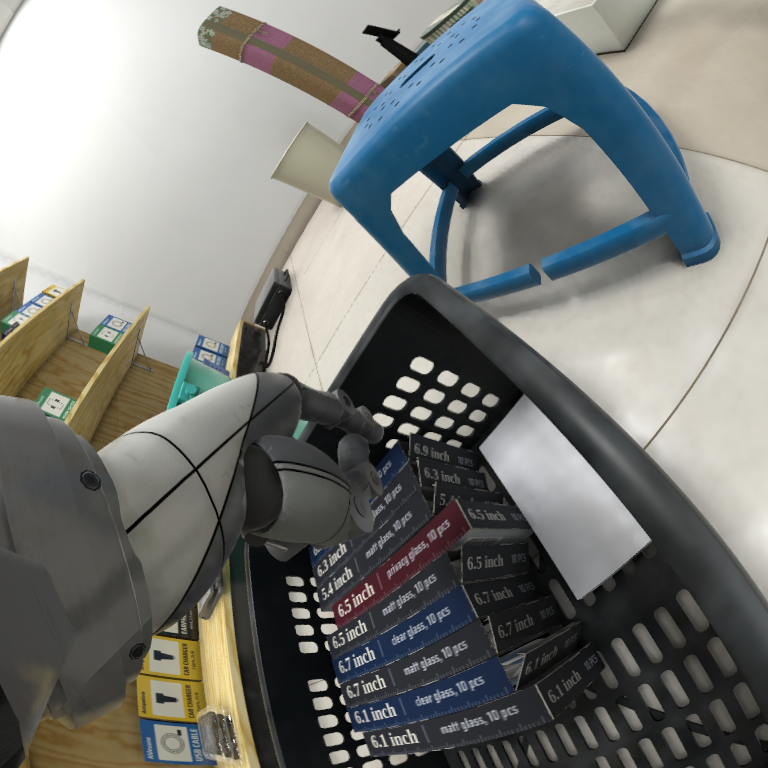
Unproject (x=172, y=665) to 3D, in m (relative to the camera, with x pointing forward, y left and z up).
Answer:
(0.443, 0.453, -0.603)

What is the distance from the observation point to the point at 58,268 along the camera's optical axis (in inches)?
48.00

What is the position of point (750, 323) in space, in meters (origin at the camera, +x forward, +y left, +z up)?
(0.136, -0.261, 0.043)

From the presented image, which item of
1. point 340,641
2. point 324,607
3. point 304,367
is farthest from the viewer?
point 304,367

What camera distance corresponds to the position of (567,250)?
0.776ft

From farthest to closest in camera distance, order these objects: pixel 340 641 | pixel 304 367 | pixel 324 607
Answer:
1. pixel 304 367
2. pixel 324 607
3. pixel 340 641

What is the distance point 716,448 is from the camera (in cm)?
14.4

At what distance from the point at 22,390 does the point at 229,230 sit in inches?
49.34

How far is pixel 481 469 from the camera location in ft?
1.021

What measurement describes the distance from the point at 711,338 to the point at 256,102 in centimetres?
190.0

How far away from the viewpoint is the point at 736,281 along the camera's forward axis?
147 millimetres

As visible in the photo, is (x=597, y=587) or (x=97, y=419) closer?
(x=597, y=587)

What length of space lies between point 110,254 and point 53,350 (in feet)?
2.352

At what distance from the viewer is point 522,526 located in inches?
8.90

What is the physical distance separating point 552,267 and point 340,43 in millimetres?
1871

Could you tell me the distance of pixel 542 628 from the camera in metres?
0.170

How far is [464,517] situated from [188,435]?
17.7 cm

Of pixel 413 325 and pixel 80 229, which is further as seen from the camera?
pixel 80 229

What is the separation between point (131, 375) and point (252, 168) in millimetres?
1147

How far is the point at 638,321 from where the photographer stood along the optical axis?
220 mm

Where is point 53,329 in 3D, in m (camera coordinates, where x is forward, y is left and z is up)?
(0.864, 1.296, 0.214)

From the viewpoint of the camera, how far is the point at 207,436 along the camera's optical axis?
7.0 centimetres

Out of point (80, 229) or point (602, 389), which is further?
point (80, 229)
